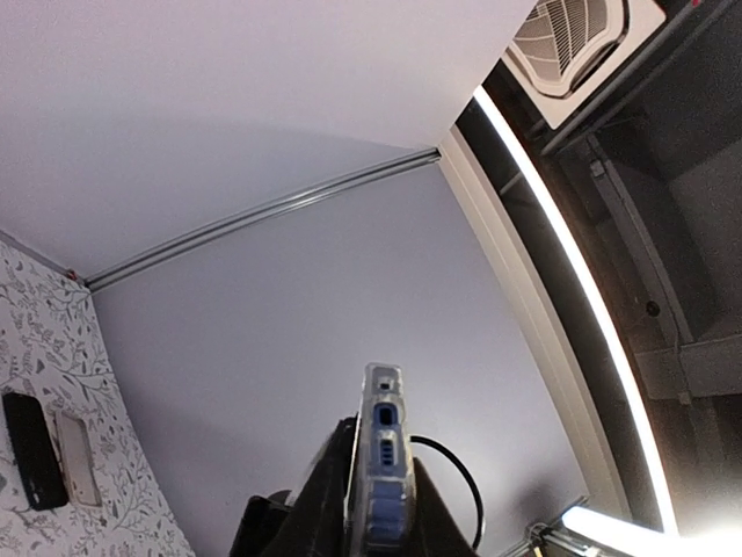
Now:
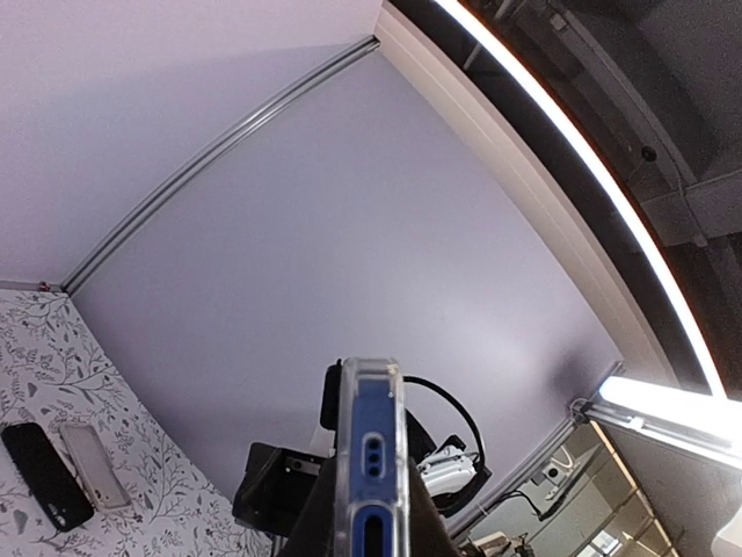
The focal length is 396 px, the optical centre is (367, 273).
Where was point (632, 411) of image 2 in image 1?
[589, 540]
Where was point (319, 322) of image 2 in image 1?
[320, 395]
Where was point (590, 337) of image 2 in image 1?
[562, 469]
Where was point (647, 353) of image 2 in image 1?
[610, 496]
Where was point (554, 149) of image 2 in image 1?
[565, 287]
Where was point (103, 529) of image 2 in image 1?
[71, 521]
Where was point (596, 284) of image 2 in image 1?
[575, 424]
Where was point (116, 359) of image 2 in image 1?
[117, 367]
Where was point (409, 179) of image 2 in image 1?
[435, 289]
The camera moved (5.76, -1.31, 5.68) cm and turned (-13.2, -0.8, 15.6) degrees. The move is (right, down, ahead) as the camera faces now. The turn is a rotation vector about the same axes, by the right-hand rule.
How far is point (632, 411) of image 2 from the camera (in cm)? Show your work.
Match in image 1: (589, 540)
Lens distortion: too large to triangulate
Depth ≈ 63.9 cm
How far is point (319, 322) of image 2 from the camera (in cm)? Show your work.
Match in image 1: (320, 395)
Lens distortion: small
With the camera's turn undone = (320, 395) rotated by (13.2, 0.8, -15.6) degrees = (348, 308)
Disparity in x = 348 − 319 = 29 px
Pixels from centre = 348 − 367 = -19 px
Depth = (focal length × move right − pixels from centre × move ahead) / disparity = (396 × 5.76 − (-19) × 5.68) / 29 = (2280.96 − (-107.92)) / 29 = 2388.88 / 29 = 82.4 cm
